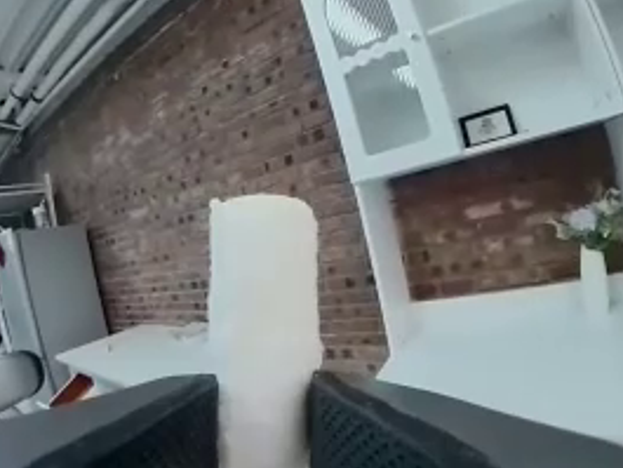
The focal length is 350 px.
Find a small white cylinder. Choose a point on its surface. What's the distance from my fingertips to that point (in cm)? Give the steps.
Where the fingertips would meet: at (249, 360), depth ≈ 10.7 cm
Small white cylinder: at (264, 309), depth ≈ 9.8 cm
Ahead = object depth - fingertip depth = 9.8 - 10.7 = -0.9 cm
Right of the fingertips ≈ 0.5 cm
Down from the fingertips ≈ -2.0 cm
Distance = √(ahead² + right² + down²) = √((-0.9)² + 0.5² + (-2.0)²) = 2.2 cm
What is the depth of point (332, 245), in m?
1.331
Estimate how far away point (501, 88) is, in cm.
90.3
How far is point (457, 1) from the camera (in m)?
0.944
